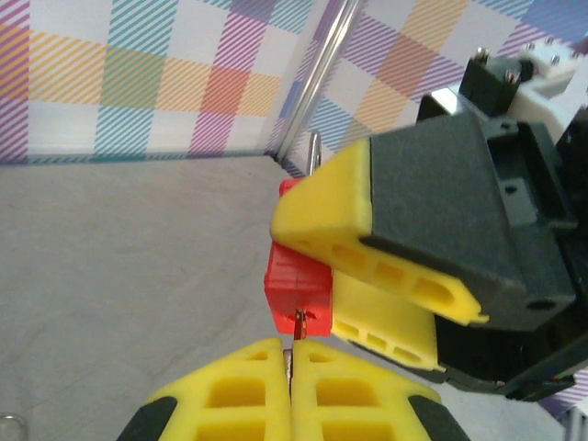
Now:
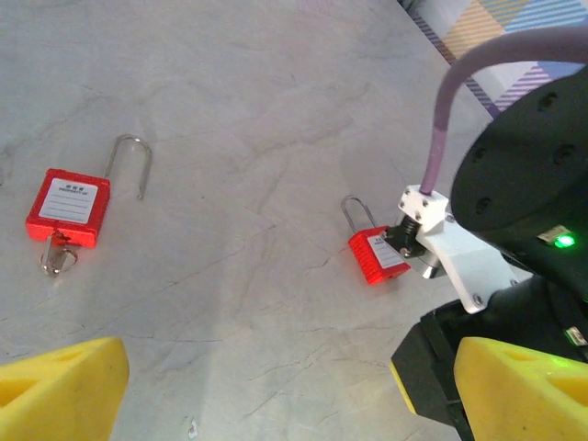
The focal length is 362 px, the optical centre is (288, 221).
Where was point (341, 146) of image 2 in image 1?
[239, 335]
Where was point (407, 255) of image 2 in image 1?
moved
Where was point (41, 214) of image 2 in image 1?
out of view
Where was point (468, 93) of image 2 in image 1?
hidden
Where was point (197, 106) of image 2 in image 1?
[83, 340]
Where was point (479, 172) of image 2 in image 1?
moved
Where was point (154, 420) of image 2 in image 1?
out of view
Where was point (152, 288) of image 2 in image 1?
out of view
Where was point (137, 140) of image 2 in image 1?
[9, 417]
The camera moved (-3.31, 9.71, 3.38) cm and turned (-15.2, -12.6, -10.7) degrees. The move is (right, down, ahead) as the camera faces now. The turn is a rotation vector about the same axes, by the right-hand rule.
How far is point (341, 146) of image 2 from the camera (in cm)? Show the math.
Match in image 1: (239, 335)
Lens distortion: small
Without the rotation = (239, 335) rotated by (15.2, 12.6, 10.7) degrees = (309, 232)
Disparity in y = 232 - 146 = 86 px
Pixels from centre = 232 - 221 = 11 px
Depth = (focal length · move down - pixels from centre · move ahead) / disparity = (362 · 9.71 - 11 · 3.38) / 86 = (3515.02 - 37.18) / 86 = 3477.84 / 86 = 40.4 cm
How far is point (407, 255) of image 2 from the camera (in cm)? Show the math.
Match in image 1: it moved, so can't triangulate
Depth ≈ 22.5 cm
